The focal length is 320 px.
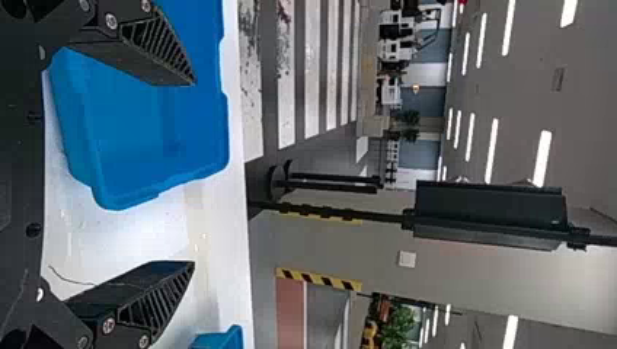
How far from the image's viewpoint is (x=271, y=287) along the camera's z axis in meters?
2.890

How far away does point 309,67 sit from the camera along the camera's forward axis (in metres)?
3.472

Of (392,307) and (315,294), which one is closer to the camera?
(315,294)

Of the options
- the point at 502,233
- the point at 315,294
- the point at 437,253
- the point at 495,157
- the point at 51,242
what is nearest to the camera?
the point at 51,242

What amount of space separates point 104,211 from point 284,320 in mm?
3236

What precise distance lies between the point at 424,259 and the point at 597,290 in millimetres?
1131

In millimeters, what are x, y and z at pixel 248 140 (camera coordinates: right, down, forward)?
(-442, -241, 2294)

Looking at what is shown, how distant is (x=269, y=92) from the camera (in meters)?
2.564

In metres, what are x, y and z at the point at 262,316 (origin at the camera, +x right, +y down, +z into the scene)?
(-0.406, 1.258, 2.754)

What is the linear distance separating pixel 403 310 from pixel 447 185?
9.167m

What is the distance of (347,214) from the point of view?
1.810 meters

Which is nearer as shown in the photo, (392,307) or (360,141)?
(360,141)

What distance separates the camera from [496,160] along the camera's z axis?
5572mm

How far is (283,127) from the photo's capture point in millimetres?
2889

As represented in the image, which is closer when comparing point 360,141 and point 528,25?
point 528,25

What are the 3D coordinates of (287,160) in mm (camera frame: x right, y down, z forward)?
(-208, -123, 3062)

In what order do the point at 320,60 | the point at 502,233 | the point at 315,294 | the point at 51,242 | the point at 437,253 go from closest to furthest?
1. the point at 51,242
2. the point at 502,233
3. the point at 437,253
4. the point at 320,60
5. the point at 315,294

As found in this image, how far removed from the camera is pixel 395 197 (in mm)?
2964

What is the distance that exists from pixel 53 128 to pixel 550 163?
14.540ft

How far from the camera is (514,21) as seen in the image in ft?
17.279

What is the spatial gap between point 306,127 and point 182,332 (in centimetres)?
308.2

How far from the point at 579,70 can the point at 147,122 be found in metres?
4.131

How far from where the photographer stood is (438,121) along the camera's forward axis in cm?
1316.1
